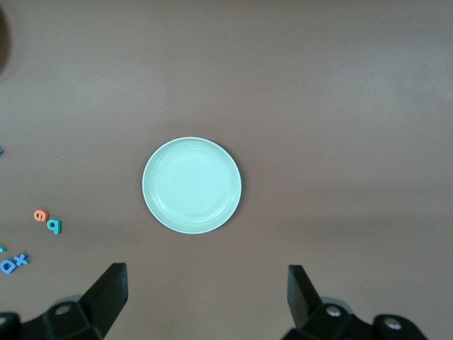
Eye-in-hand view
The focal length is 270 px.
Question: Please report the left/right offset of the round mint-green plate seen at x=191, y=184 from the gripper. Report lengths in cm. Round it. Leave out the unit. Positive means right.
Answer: -6

